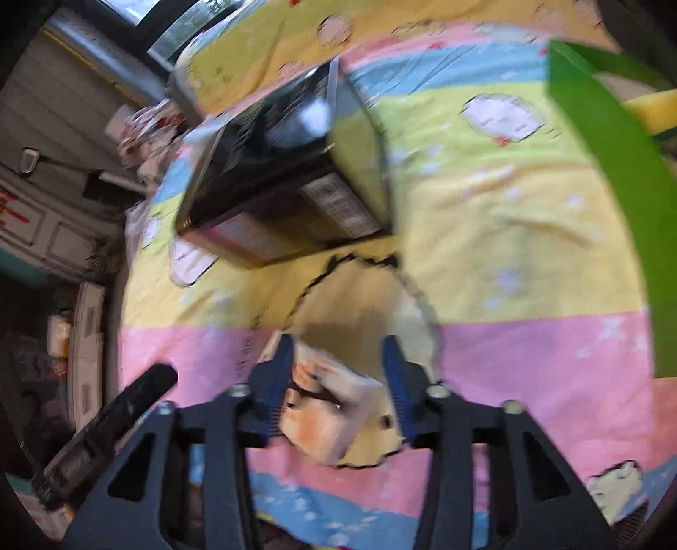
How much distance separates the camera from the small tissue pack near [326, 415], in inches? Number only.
4.3
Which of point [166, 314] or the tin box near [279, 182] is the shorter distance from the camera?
tin box near [279, 182]
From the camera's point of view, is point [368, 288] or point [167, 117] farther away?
point [167, 117]
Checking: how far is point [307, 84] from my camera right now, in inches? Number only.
5.3
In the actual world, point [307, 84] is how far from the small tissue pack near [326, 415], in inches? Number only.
7.6
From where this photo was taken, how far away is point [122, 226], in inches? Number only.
67.9
